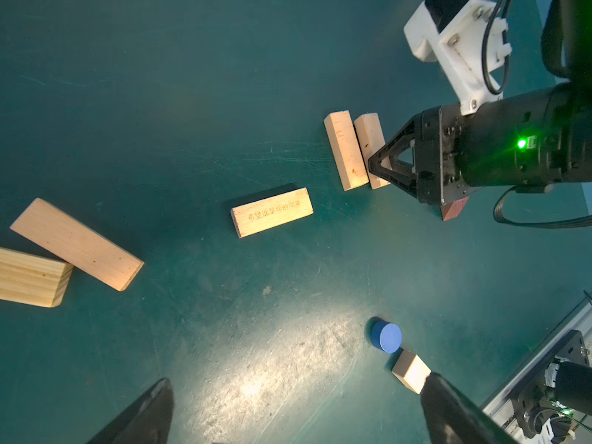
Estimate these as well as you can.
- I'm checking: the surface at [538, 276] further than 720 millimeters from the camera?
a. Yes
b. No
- b. No
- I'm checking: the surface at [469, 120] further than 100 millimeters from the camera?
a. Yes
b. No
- a. Yes
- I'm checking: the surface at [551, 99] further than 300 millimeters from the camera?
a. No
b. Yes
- a. No
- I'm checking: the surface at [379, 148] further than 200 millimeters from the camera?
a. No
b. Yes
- b. Yes
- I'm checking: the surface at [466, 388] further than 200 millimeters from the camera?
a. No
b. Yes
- b. Yes
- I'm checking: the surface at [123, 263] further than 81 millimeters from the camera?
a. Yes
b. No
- a. Yes
